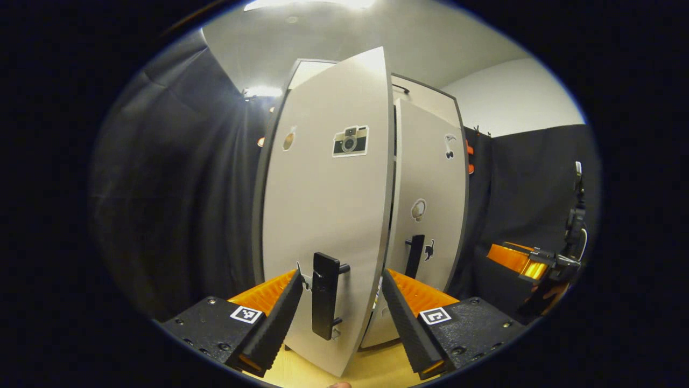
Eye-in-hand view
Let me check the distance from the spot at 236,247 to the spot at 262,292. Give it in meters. It's about 0.912m.
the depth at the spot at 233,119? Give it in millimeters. Its depth is about 746mm.
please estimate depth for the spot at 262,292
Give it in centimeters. 9.5cm or so.
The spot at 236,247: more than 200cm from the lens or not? Nope.
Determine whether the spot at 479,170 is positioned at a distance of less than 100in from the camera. Yep.
